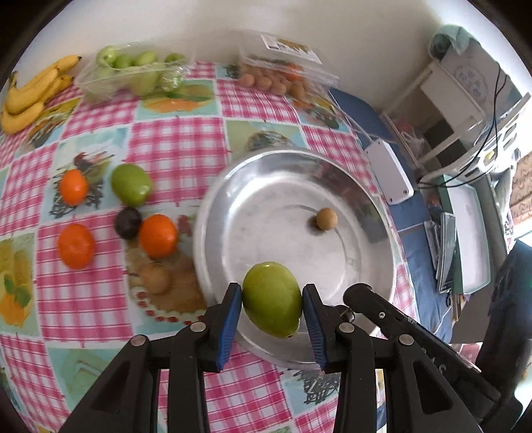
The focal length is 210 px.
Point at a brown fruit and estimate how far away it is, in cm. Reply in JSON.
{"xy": [156, 278], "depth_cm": 14.2}
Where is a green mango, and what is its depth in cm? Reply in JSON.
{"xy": [272, 298], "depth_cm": 10.5}
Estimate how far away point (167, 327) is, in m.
0.151
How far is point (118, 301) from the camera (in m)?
0.141
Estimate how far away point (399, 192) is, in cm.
29.4
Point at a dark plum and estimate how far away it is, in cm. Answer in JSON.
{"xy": [128, 222], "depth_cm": 14.7}
